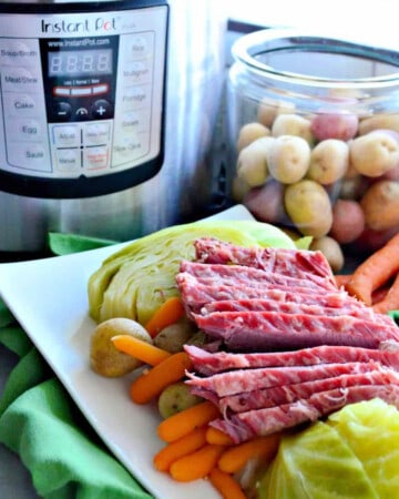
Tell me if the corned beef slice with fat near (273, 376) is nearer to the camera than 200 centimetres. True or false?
true

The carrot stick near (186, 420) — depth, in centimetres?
The distance between the lens and the carrot stick near (186, 420) is 86.9 centimetres.

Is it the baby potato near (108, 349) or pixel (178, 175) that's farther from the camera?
Of the baby potato near (108, 349) and pixel (178, 175), the one farther from the camera is pixel (178, 175).

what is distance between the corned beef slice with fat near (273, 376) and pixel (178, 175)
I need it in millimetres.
The corned beef slice with fat near (273, 376) and pixel (178, 175) are 283 millimetres apart.

